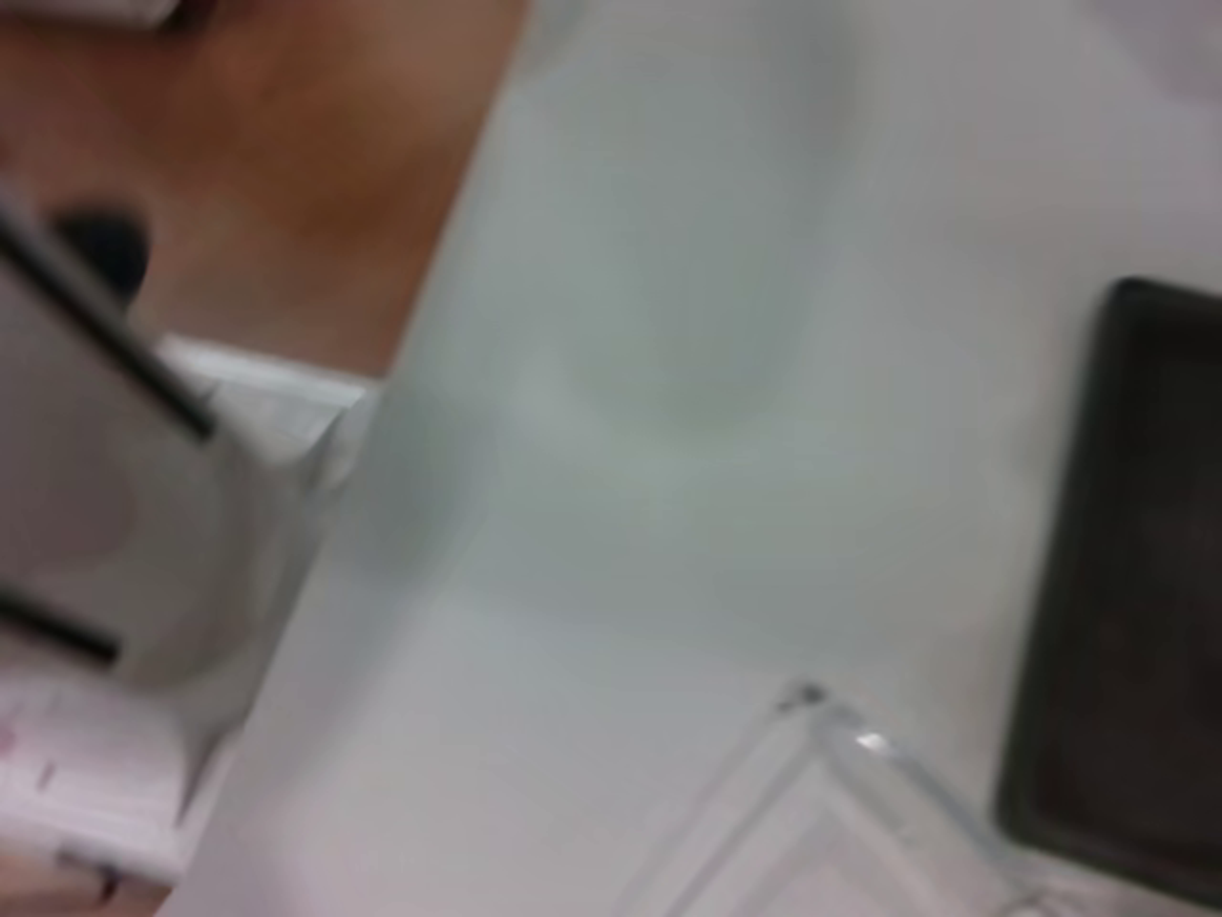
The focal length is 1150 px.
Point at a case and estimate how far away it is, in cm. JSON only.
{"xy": [1127, 612], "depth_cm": 29.9}
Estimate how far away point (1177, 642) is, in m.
0.30
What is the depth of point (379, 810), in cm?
29.1
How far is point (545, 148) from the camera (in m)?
0.35
